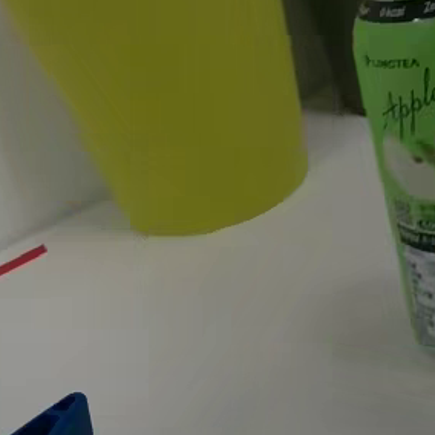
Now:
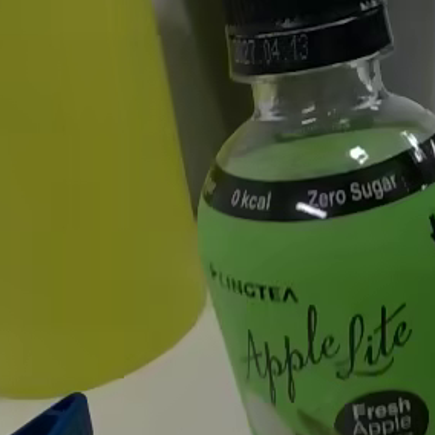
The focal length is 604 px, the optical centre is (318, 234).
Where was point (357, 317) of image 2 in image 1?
out of view
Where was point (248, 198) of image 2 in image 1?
[391, 11]
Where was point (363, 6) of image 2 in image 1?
out of view
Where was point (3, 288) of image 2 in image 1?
[169, 146]
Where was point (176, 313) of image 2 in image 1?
[290, 171]
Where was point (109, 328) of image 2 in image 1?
[243, 179]
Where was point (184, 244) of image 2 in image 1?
[294, 116]
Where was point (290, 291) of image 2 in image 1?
[414, 60]
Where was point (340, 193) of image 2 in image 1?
out of view
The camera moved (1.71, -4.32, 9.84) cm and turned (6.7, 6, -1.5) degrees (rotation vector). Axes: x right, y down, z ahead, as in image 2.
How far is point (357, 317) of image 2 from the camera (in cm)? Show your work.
Match in image 1: out of view, so can't triangulate
Estimated depth ~ 10.9 cm
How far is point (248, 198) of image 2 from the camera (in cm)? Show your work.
Match in image 1: (391, 11)
Lens distortion: small
With the camera's turn undone = (391, 11) rotated by (-6.7, -6, 1.5) degrees = (331, 91)
Disparity in y = 91 - 198 = -107 px
Pixels from centre = 91 - 234 = -143 px
Depth = (focal length * move down - pixels from centre * move ahead) / disparity = (604 * (-4.32) - (-143) * 9.84) / (-107) = (-2609.28 - (-1407.12)) / (-107) = -1202.16 / (-107) = 11.2 cm
